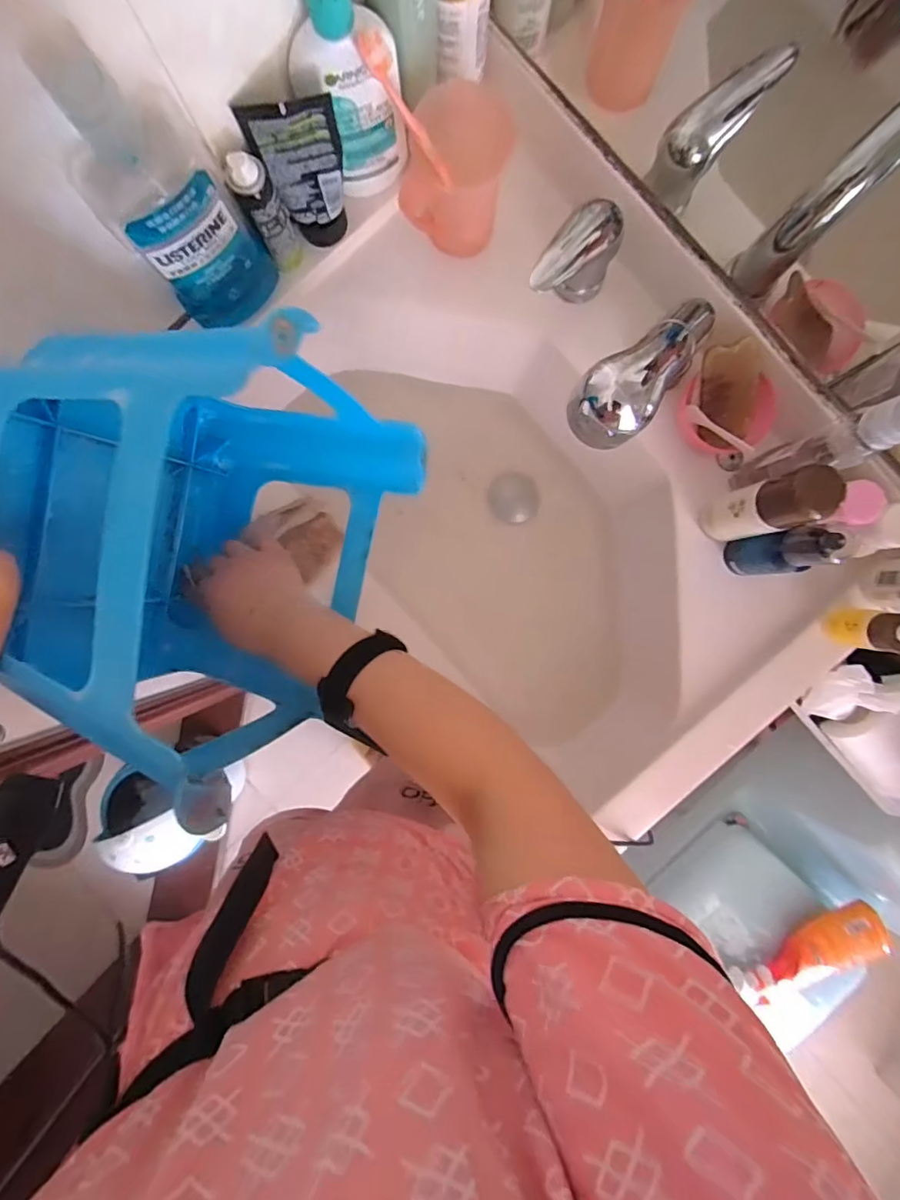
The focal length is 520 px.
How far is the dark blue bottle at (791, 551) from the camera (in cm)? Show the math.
Opposite edges: (724, 565), (846, 540)
Actual size ≈ 10.9 cm
Size in the image = √((846 − 724)² + (565 − 540)²) = 125 px
Distance = focal length × actual size / size in the image = 520 × 10.9 / 125 = 45.3 cm
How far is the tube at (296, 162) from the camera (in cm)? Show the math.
Opposite edges: (289, 100), (322, 248)
Actual size ≈ 13.2 cm
Size in the image = √((322 − 289)² + (248 − 100)²) = 152 px
Distance = focal length × actual size / size in the image = 520 × 13.2 / 152 = 45.2 cm
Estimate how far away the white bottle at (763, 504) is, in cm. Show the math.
Opposite edges: (701, 527), (846, 485)
Actual size ≈ 12.7 cm
Size in the image = √((846 − 701)² + (527 − 485)²) = 151 px
Distance = focal length × actual size / size in the image = 520 × 12.7 / 151 = 43.7 cm
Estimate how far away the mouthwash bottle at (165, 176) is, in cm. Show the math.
Opposite edges: (26, 47), (258, 312)
Actual size ≈ 27.3 cm
Size in the image = √((258 − 26)² + (312 − 47)²) = 352 px
Distance = focal length × actual size / size in the image = 520 × 27.3 / 352 = 40.3 cm
